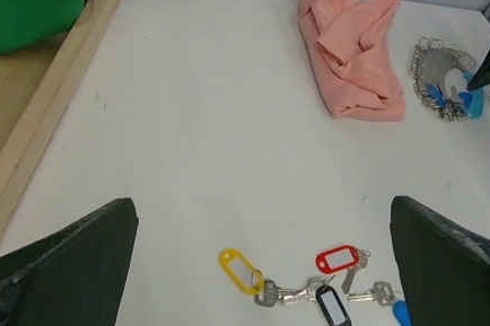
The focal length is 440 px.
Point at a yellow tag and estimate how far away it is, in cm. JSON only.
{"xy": [246, 278], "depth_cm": 39.4}
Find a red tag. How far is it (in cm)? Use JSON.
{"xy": [340, 258], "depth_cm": 43.7}
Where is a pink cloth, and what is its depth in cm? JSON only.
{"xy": [344, 31], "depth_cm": 58.4}
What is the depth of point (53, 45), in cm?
45.7
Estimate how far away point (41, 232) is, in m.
0.35
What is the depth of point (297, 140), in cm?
51.3
